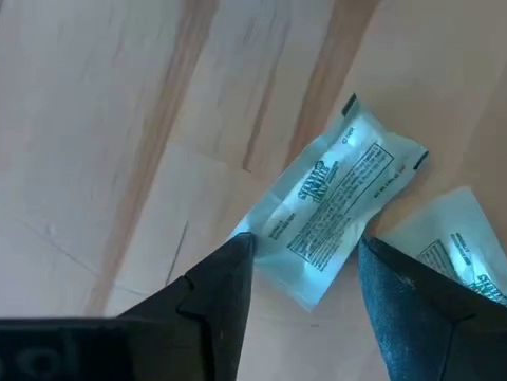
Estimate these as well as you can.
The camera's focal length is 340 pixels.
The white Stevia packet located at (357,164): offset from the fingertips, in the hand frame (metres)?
0.014 meters to the right, then 0.028 meters up, then 0.005 meters forward.
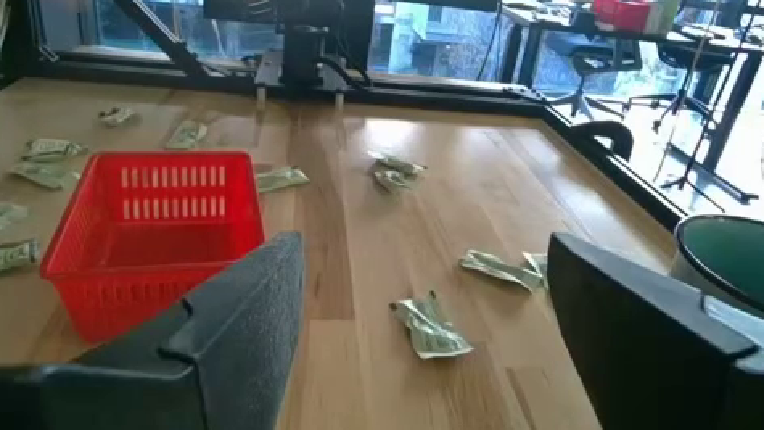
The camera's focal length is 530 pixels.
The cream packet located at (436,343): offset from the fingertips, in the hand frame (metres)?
0.023 meters to the right, then 0.164 meters down, then 0.171 meters forward.
